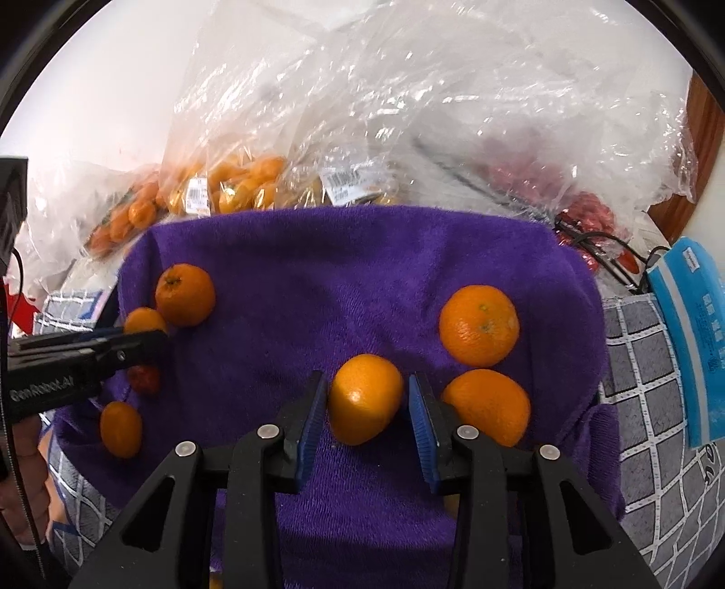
What's the actual width across the oval orange fruit at (366,391)? Use a full sentence. The physical width of the oval orange fruit at (366,391) comes out to 0.028m.
If you measured straight from the oval orange fruit at (366,391) to the towel at (318,287) with a ruler, what would you get? Use a full sentence. The real-world distance between the oval orange fruit at (366,391) and the towel at (318,287) is approximately 0.089m.
What's the depth of the oval orange fruit at (366,391) in this frame? Use a full sentence. The oval orange fruit at (366,391) sits 0.102m from the camera.
